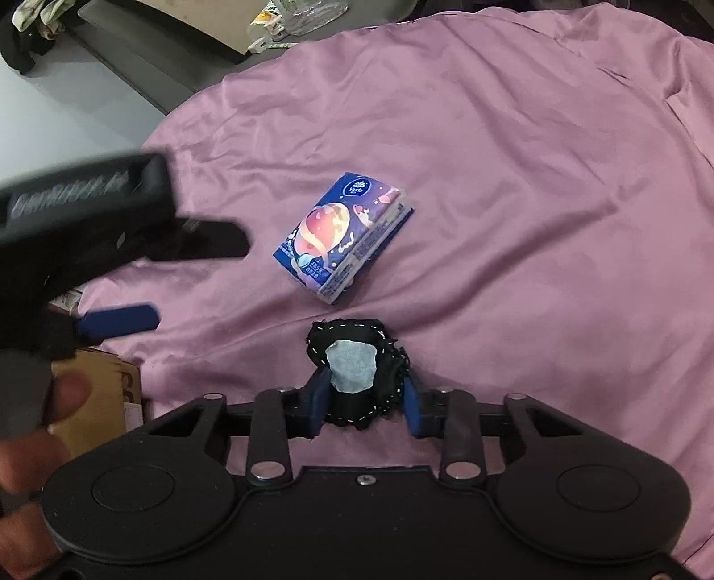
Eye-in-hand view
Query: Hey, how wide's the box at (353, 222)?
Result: To fit around the box at (353, 222), the fingers should spread 68 mm.
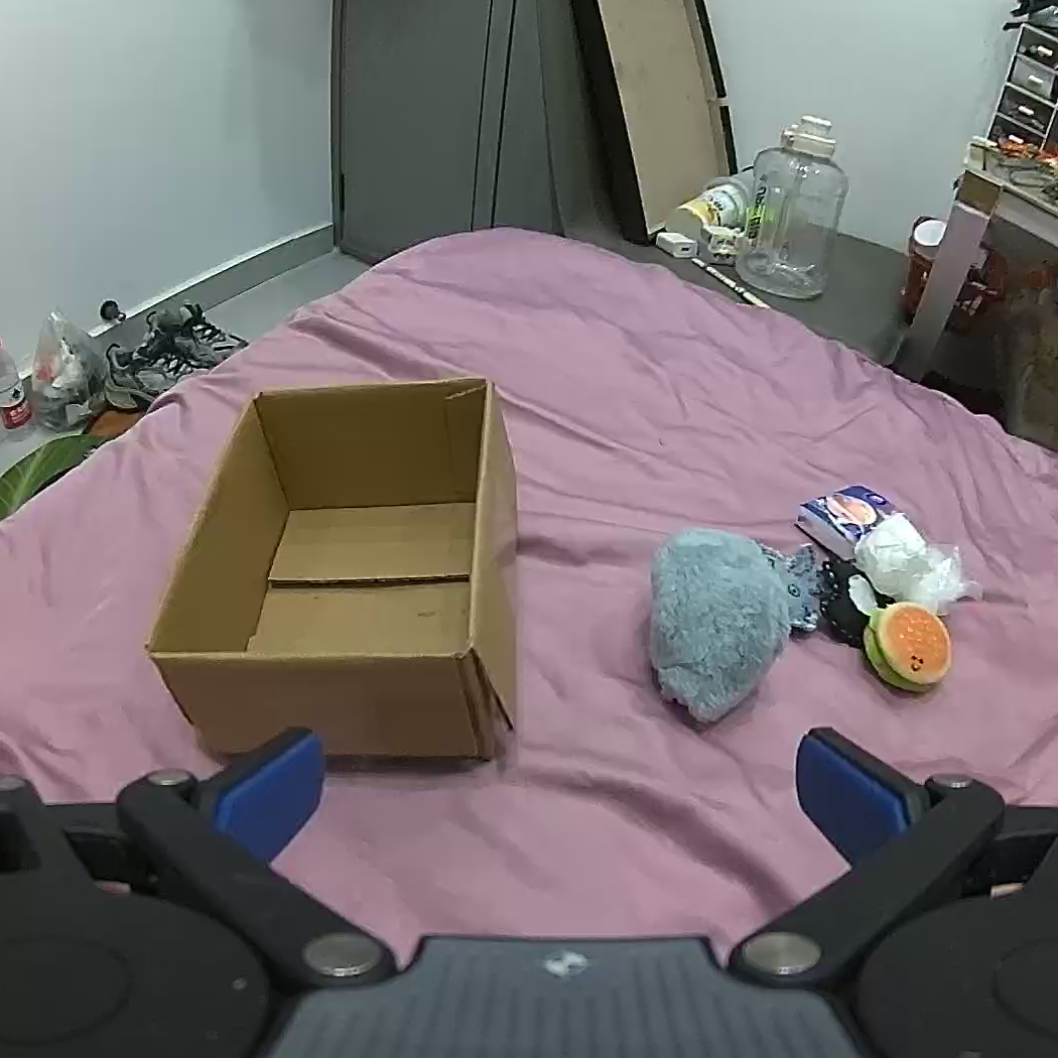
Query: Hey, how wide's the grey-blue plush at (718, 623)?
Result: To fit around the grey-blue plush at (718, 623), the fingers should spread 69 mm.
